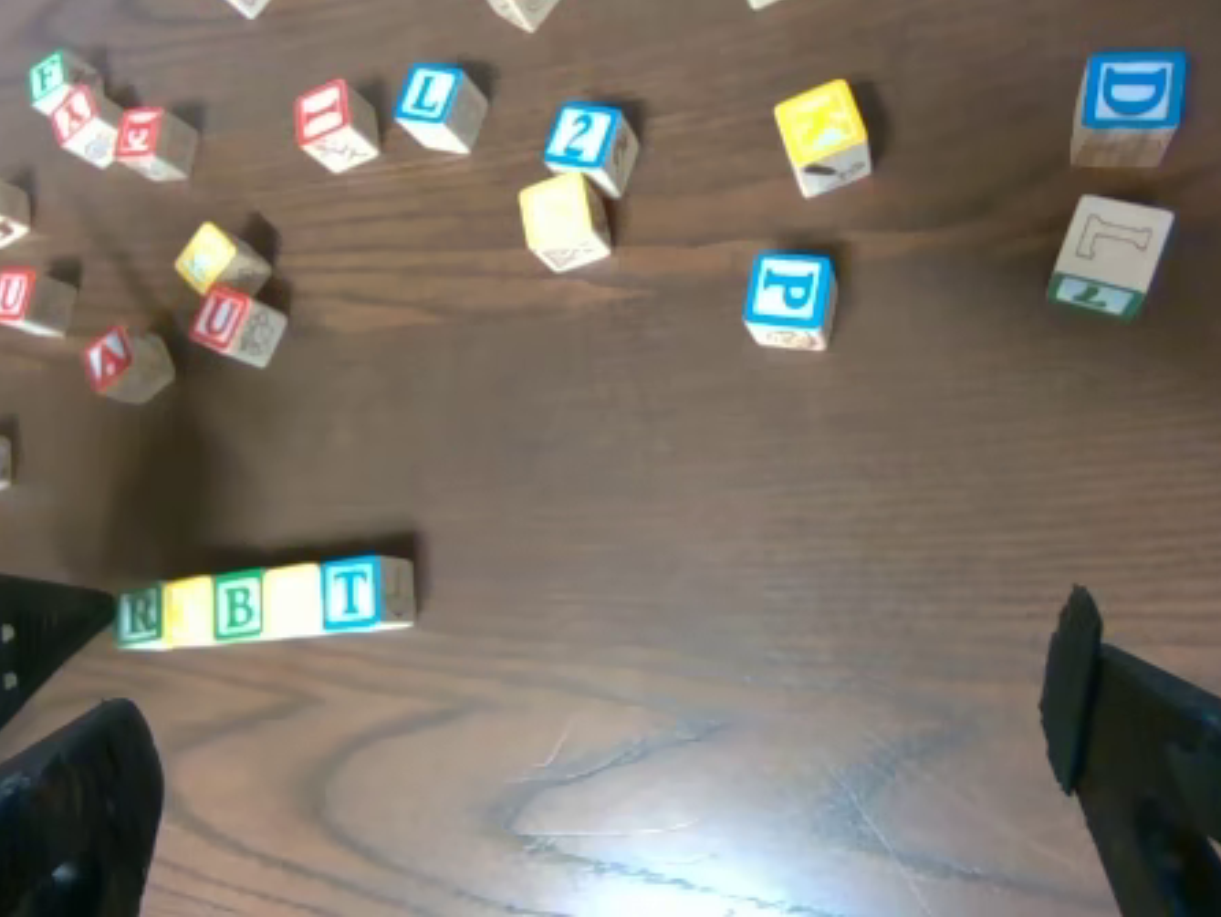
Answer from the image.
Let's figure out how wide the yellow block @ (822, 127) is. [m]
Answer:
0.029
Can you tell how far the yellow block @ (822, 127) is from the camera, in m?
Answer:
0.352
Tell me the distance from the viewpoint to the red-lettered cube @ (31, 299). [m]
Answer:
0.502
